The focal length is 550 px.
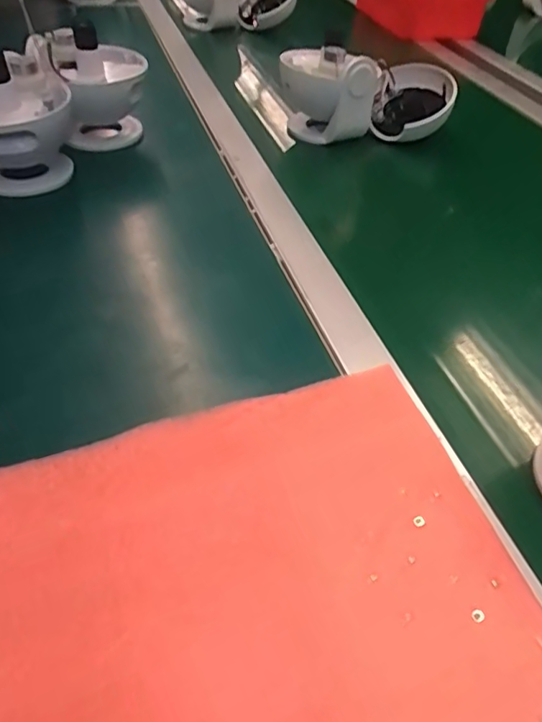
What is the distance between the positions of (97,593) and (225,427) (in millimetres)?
113

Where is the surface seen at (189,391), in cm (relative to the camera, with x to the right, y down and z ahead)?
(-5.7, 2.1, 38.3)

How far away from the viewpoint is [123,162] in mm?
614

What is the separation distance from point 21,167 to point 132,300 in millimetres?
230

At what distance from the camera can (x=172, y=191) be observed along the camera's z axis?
573 mm

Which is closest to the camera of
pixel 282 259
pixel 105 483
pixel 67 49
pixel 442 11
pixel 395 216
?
pixel 105 483

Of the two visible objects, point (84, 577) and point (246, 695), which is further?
point (84, 577)

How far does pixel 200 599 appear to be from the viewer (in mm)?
270

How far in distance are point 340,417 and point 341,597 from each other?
109 mm

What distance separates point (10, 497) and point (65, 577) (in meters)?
0.060

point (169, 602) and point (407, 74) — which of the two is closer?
point (169, 602)

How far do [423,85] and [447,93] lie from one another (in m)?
0.058

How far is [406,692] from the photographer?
0.790ft

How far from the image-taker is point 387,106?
69.0 centimetres

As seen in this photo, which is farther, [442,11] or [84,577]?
[442,11]

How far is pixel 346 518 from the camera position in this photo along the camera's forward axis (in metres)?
0.298

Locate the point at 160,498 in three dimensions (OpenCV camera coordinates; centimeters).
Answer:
(-6.0, 7.6, 30.3)

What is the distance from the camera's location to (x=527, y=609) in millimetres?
258

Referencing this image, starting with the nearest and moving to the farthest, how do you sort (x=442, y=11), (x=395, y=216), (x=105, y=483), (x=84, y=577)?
(x=84, y=577)
(x=105, y=483)
(x=395, y=216)
(x=442, y=11)

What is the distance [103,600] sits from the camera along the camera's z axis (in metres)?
0.269

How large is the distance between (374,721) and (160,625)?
0.343 feet

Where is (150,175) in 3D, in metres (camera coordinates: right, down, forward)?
(-0.129, -0.198, 0.592)

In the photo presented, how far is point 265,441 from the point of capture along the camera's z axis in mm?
330
